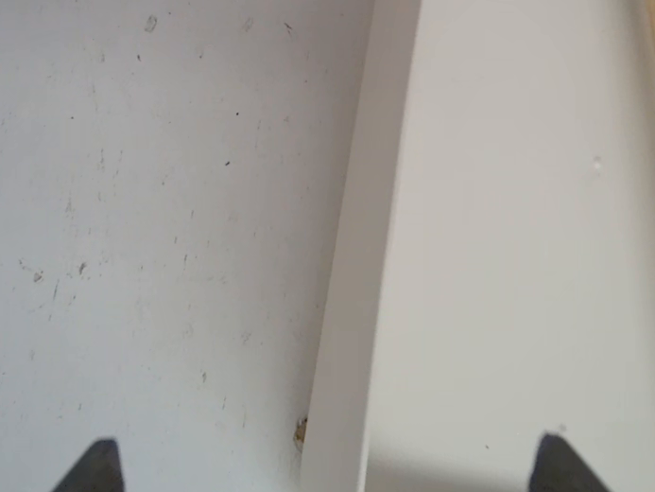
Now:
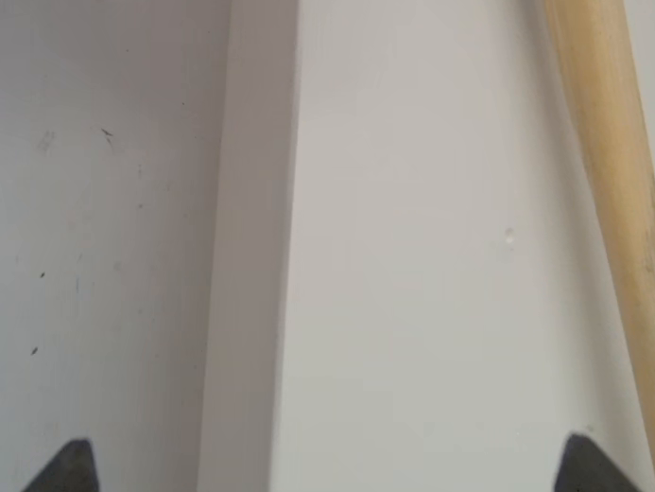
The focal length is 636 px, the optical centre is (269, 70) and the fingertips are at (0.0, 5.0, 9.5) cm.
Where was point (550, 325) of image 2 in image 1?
[626, 245]
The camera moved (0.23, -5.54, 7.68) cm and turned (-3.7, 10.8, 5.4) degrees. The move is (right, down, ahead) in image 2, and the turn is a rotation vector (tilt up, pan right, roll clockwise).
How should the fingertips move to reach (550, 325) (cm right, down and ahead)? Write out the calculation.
In image 1: (626, 245)
Lens distortion: small
With the camera's turn undone = (626, 245) rotated by (3.7, -10.8, -5.4) degrees = (490, 164)
Shift in y = 164 - 325 = -161 px
Pixels from centre = 164 - 70 = 94 px
Depth = (focal length × move down - pixels from centre × move ahead) / shift = (636 × (-5.54) - 94 × 7.68) / (-161) = (-3523.44 - 721.92) / (-161) = -4245.36 / (-161) = 26.4 cm
Right of the camera ≈ 11.6 cm
Down from the camera ≈ 9.8 cm
Offset = (right, down, depth) - fingertips = (11.6, 9.8, 26.4) - (0.0, 5.0, 9.5) = (11.6, 4.8, 16.9) cm
Between the fingers? no
